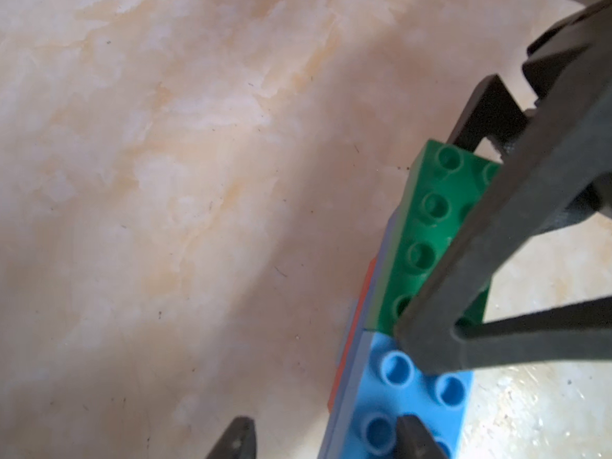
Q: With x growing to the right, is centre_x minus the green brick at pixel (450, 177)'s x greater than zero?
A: no
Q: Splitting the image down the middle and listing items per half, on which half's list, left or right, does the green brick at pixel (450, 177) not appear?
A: left
